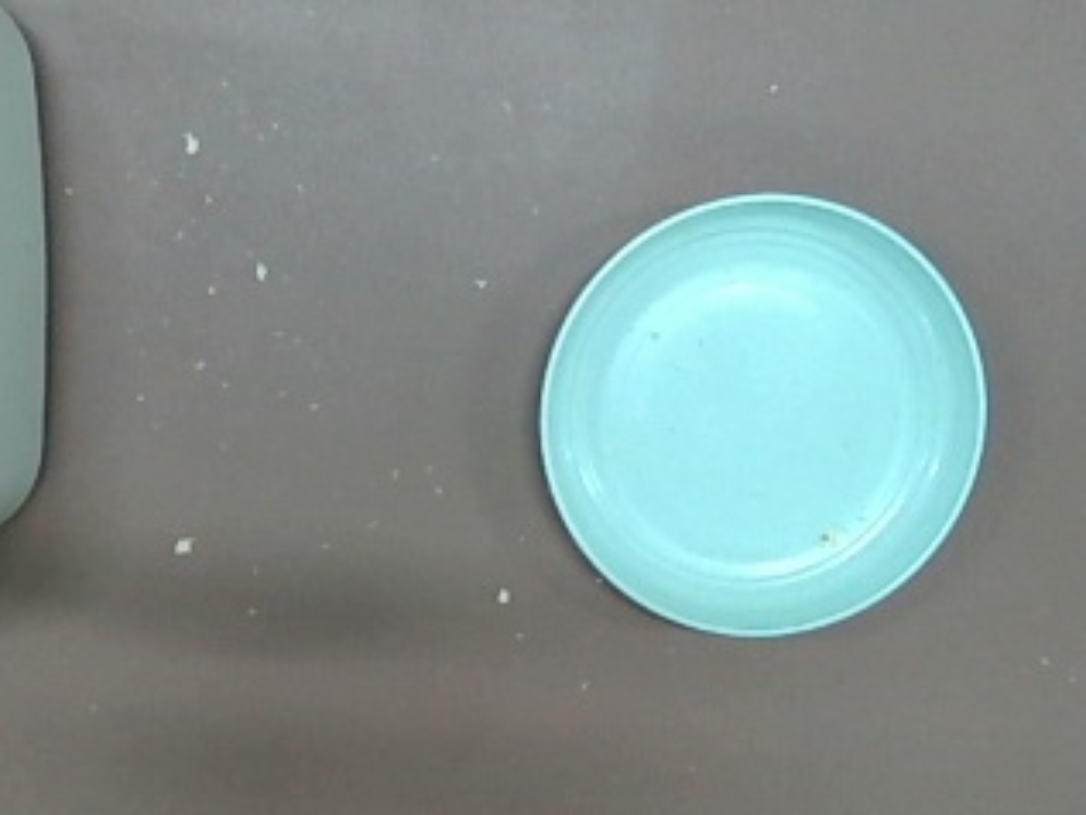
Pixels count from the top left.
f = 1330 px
Query: From where this photo was taken, how far away is the pale green round plate at (765,409), in cm?
Result: 60.6 cm
Query: Do you know how wide the pale green round plate at (765,409) is, in cm?
Result: 19.7 cm
